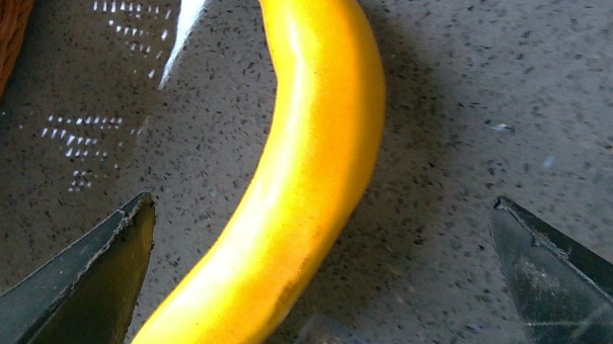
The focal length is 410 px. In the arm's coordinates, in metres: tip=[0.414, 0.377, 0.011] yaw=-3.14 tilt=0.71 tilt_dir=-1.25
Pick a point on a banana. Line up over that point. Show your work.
Banana: at (312, 176)
Going straight down, the gripper lands at: (333, 201)
Gap right in the picture ≈ -0.007 m
Gap up in the picture ≈ 0.008 m
Picture right, in the arm's axes = (cos(yaw), sin(yaw)) = (cos(-3.14), sin(-3.14)) = (-1.000, -0.002)
Picture up, in the arm's axes = (-sin(yaw), cos(yaw)) = (0.002, -1.000)
Move = gap right × picture right + gap up × picture up = -0.007 × (-1.000, -0.002) + 0.008 × (0.002, -1.000) = (0.007, -0.008) m
New position = tip + move = (0.414, 0.377) + (0.007, -0.008) = (0.421, 0.369) m
Length of the move = √(0.007² + (-0.008)²) = 0.011 m
Lined up to begin with (within 0.02 m)? 0.011 < 0.02, so yes
